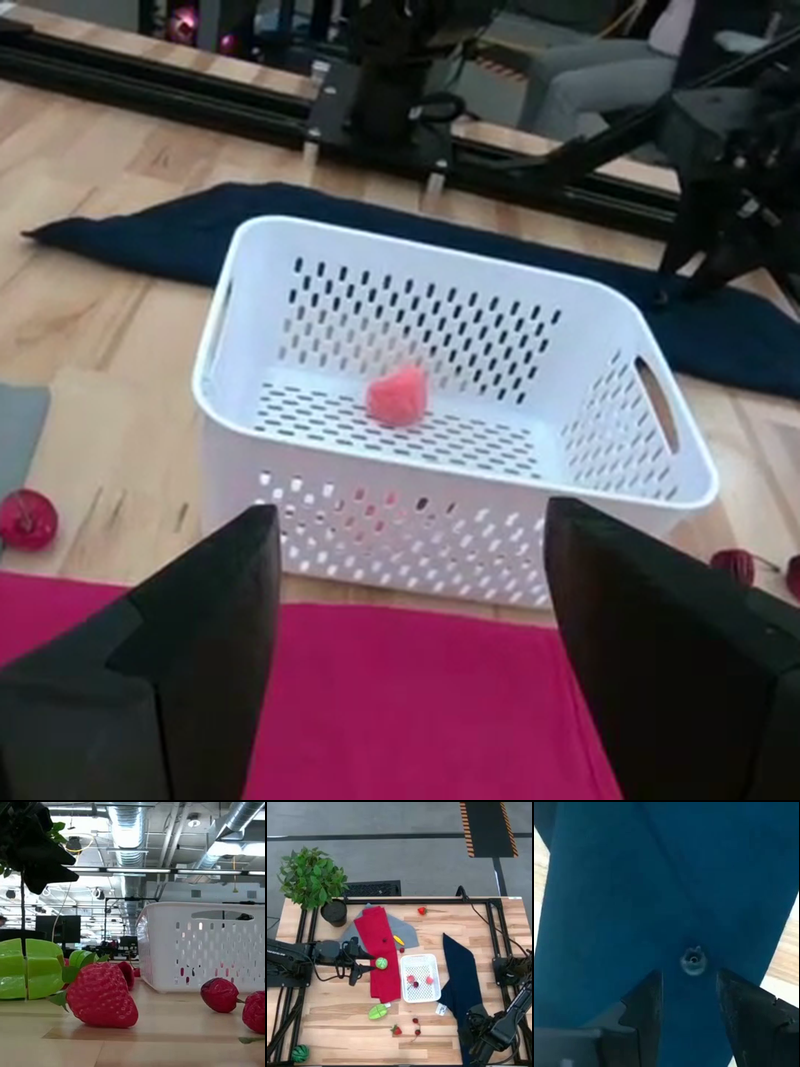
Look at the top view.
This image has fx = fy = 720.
Q: Sideways, where's the cherry at pixel [25, 519] compared to the fingertips (cm)? Use signs: + is right.
A: -13.2
Q: Along the approach axis only, how far from the fingertips to the cherry at pixel [25, 519] (cm)?
A: 14.6
